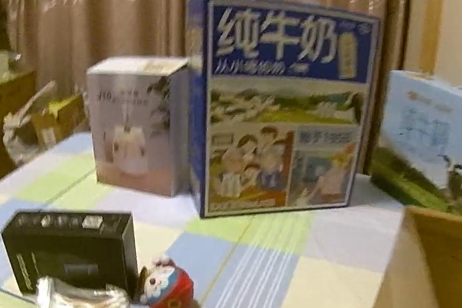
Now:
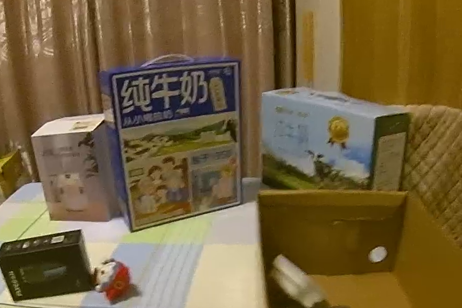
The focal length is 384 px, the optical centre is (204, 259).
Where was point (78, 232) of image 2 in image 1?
[126, 216]
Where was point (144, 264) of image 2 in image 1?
[213, 271]
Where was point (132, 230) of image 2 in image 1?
[203, 215]
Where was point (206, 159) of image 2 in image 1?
[318, 139]
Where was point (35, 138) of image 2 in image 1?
[92, 75]
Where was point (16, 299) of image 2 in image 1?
[24, 291]
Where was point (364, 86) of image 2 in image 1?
out of view
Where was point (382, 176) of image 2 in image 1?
out of view
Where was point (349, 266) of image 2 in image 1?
out of view
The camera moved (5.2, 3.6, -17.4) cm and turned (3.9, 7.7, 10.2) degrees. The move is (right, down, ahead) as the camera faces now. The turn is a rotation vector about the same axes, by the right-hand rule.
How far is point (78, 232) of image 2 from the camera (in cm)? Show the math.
Same point in image 1: (126, 216)
Lens distortion: too large to triangulate
Depth by eye ≈ 51.8 cm
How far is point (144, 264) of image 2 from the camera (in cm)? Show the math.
Same point in image 1: (213, 271)
Lens distortion: small
Corrected for the turn = (213, 271) rotated by (-3.9, -7.7, -10.2) degrees = (166, 300)
Parallax in y = 300 - 264 = 36 px
Pixels from centre = 300 - 259 = 41 px
Depth = (focal length × move down - pixels from centre × move ahead) / parallax = (384 × 3.6 - 41 × (-17.4)) / 36 = (1382.4 - (-713.4)) / 36 = 2095.8 / 36 = 58.2 cm
